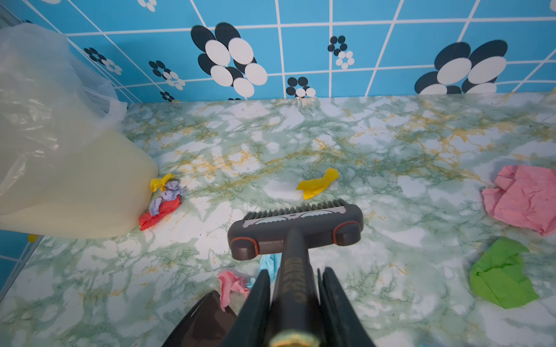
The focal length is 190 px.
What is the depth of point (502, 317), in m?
0.261
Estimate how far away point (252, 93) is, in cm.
52.1
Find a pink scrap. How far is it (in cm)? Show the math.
Location: (520, 204)
Endpoints: (518, 165), (518, 226)
Size in the image = 226 - 165 = 61 px
Actual size ≈ 9.2 cm
Distance from the camera = focal length × actual size / size in the image = 190 × 9.2 / 61 = 28.7 cm
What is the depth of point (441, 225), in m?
0.322
